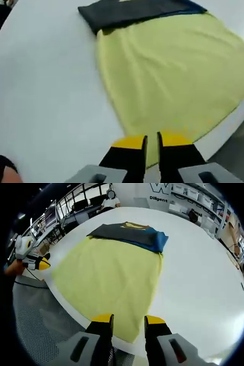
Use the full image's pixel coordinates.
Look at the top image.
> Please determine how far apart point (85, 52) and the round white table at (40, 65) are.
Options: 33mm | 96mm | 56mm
96mm
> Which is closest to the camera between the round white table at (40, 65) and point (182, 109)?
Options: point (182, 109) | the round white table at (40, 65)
point (182, 109)
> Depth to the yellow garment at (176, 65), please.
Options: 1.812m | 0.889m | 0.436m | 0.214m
0.214m
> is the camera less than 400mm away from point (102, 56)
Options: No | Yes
Yes
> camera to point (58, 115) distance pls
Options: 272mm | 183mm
183mm
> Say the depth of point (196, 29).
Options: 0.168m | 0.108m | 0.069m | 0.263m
0.263m
